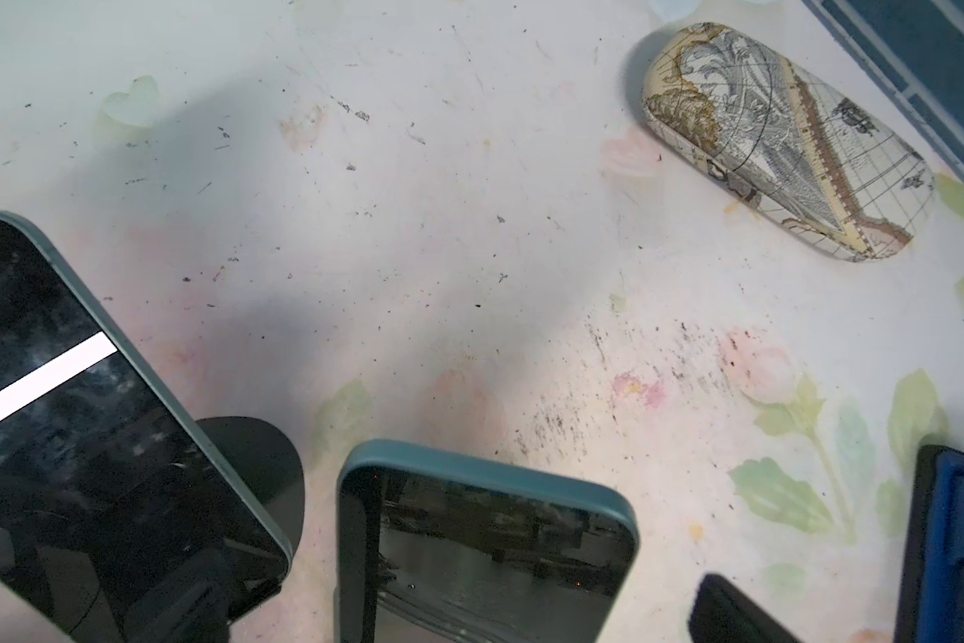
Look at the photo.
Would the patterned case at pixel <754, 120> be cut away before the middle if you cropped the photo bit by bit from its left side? no
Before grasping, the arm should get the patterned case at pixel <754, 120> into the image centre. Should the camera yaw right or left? right
